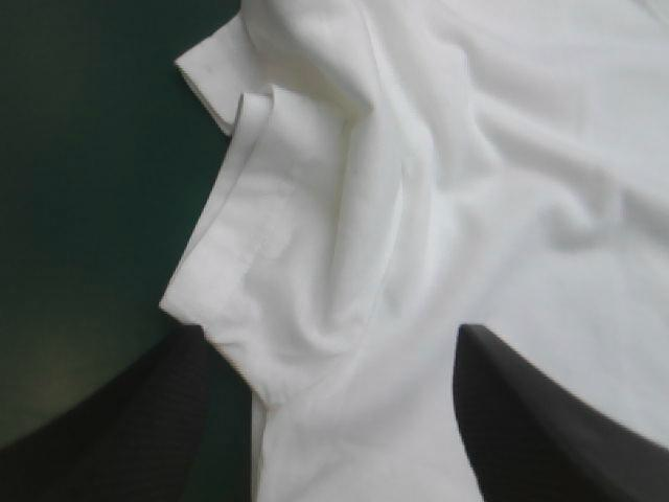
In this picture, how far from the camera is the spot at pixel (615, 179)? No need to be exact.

24 centimetres

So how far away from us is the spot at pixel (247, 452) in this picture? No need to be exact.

21 centimetres

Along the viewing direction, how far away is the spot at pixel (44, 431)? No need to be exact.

7 centimetres

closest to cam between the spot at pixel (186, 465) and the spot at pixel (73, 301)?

the spot at pixel (186, 465)

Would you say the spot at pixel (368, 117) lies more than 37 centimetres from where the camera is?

no

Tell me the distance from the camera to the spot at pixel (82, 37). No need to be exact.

23 centimetres

